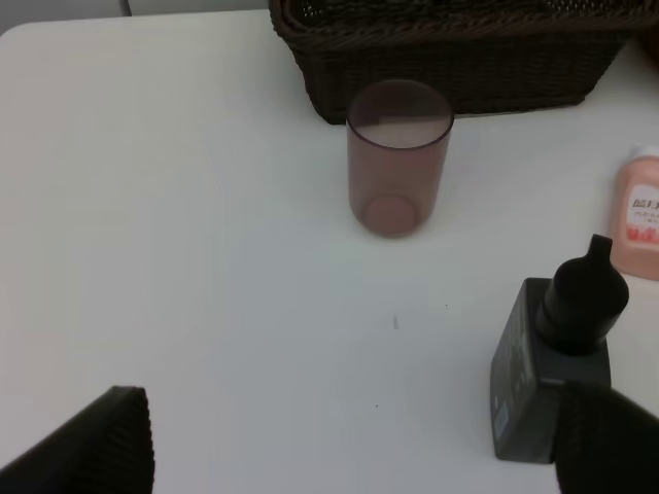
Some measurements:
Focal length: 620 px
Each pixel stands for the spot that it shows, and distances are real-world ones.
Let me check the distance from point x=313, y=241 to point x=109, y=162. roughly 182 mm
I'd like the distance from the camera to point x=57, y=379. roughly 374 mm
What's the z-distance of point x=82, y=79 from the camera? roughly 563 mm
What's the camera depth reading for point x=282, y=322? roughly 398 mm
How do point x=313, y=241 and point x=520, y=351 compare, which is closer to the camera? point x=520, y=351
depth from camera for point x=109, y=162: roughly 494 mm
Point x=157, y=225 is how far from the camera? roughly 451 mm
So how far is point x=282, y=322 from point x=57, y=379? roughly 137 mm
